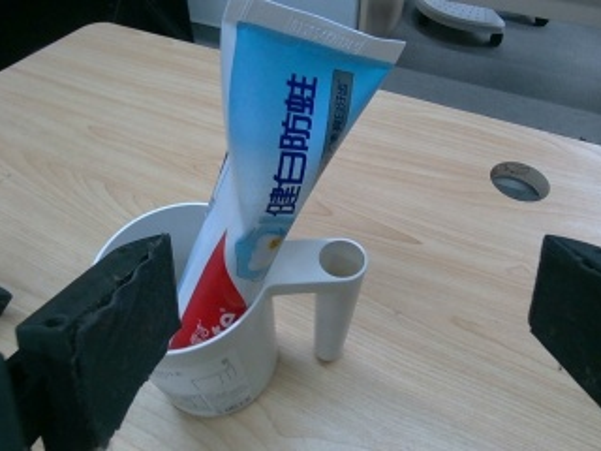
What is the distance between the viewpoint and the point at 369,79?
0.416 feet

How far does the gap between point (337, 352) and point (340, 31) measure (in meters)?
0.17

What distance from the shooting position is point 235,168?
0.12m

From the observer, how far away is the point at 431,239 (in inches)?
11.93

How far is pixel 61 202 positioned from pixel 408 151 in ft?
0.97

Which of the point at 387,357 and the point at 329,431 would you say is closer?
the point at 329,431

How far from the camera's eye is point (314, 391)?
0.767 feet

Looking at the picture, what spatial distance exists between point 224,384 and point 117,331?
12.7 cm

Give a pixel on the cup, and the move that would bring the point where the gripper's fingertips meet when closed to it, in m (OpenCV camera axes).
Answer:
(222, 367), offset (-0.046, 0.052, 0.058)

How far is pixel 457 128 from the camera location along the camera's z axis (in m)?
0.39

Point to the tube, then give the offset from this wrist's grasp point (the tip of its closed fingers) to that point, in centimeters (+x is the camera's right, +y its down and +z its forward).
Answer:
[273,170], offset (-2.2, -2.3, 0.7)

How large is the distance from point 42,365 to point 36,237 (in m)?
0.29

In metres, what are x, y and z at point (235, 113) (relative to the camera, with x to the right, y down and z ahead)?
(-0.017, -0.030, 0.111)

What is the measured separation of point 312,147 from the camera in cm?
12.3

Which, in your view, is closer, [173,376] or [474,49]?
[173,376]

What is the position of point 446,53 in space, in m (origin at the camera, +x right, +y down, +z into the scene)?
(0.620, -0.731, 1.701)

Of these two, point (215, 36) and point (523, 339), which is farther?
point (215, 36)

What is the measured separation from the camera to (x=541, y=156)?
364 mm

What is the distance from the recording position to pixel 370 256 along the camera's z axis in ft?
0.97
